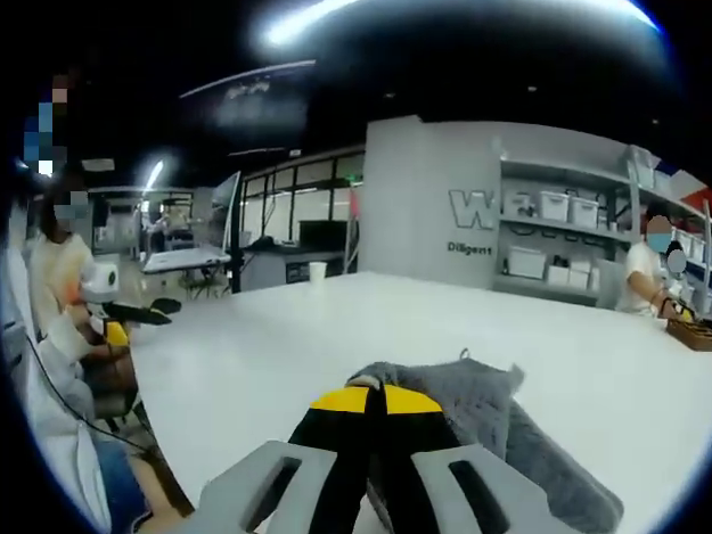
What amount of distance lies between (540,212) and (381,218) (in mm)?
1953

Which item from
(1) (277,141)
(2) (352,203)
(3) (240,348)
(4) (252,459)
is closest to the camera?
(4) (252,459)

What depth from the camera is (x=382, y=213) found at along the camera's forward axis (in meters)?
3.089

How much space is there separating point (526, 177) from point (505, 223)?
0.616 metres

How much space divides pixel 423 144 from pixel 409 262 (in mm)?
1555

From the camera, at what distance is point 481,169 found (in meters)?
2.380

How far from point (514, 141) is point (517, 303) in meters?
2.462

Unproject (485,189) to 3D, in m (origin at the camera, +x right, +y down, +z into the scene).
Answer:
(1.468, -0.900, 2.368)

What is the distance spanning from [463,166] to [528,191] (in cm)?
83.0

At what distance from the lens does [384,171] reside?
3.037 meters

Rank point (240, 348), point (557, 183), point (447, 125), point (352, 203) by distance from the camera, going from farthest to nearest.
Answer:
point (352, 203), point (447, 125), point (557, 183), point (240, 348)

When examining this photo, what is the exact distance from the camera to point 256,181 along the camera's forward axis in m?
5.333

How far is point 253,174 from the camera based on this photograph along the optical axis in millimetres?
5366

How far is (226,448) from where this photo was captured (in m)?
0.165

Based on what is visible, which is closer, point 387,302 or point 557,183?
point 387,302

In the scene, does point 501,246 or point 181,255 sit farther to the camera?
point 501,246

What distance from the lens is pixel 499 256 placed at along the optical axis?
2.170m

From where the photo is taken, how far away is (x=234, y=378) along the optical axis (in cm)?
29.5

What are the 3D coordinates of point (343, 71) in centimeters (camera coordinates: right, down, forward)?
(-16.8, -216.6, 200.9)

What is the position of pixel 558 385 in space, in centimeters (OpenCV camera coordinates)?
(33.2, 19.3, 25.4)

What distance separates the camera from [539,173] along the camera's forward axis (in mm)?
1820

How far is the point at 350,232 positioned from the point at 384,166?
1020 millimetres

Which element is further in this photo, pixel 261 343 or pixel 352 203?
pixel 352 203
